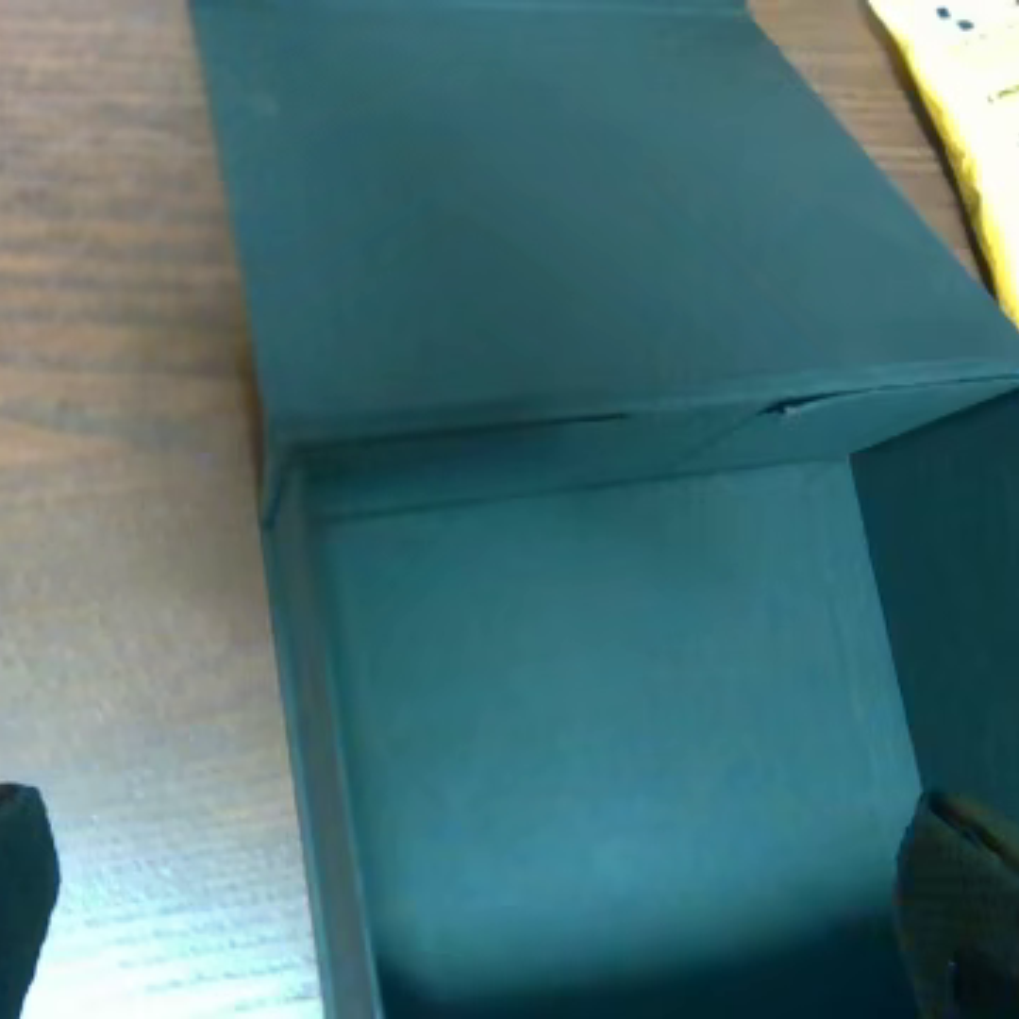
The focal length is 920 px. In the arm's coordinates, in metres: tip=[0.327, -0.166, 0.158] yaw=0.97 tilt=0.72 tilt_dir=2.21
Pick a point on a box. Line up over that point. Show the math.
Box: pixel (677, 604)
Where the gripper would land: (300, 756)
Gap right in the picture: about 0.116 m
Gap up in the picture: about 0.045 m
Picture right, in the arm's axes = (cos(yaw), sin(yaw)) = (cos(0.97), sin(0.97)) = (0.565, 0.825)
Picture up, in the arm's axes = (-sin(yaw), cos(yaw)) = (-0.825, 0.565)
Move = gap right * picture right + gap up * picture up = 0.116 * (0.565, 0.825) + 0.045 * (-0.825, 0.565) = (0.028, 0.121) m
New position = tip + move = (0.327, -0.166) + (0.028, 0.121) = (0.355, -0.045) m
Length of the move = sqrt(0.028^2 + 0.121^2) = 0.124 m
Lined up to begin with (within 0.02 m)? 0.124 >= 0.02, so no
